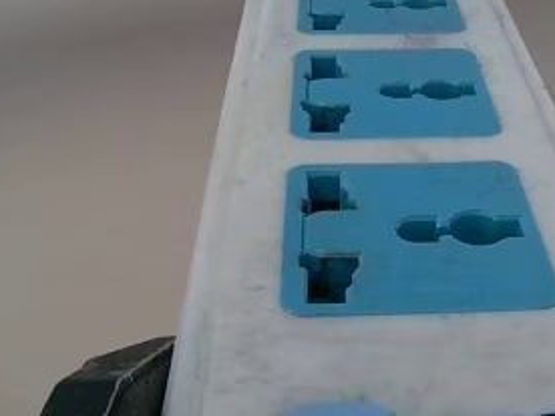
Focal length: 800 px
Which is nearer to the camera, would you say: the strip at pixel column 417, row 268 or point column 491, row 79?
strip at pixel column 417, row 268
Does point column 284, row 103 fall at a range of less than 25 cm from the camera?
yes
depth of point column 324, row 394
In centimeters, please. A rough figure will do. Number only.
8
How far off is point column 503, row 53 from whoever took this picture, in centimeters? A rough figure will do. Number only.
14
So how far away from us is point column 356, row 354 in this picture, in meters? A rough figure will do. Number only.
0.08
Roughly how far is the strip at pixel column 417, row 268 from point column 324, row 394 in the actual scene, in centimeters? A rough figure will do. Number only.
2
